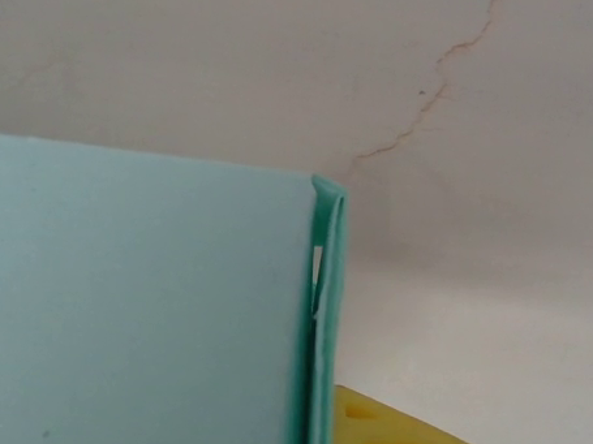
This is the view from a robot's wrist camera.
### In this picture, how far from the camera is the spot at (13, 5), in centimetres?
15.0cm

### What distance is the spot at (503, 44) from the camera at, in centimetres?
13.9cm

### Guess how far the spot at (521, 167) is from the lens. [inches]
5.5in

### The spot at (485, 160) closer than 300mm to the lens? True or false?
true

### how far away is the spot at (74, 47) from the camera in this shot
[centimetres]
14.9cm

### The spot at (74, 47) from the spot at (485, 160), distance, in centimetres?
12.2cm

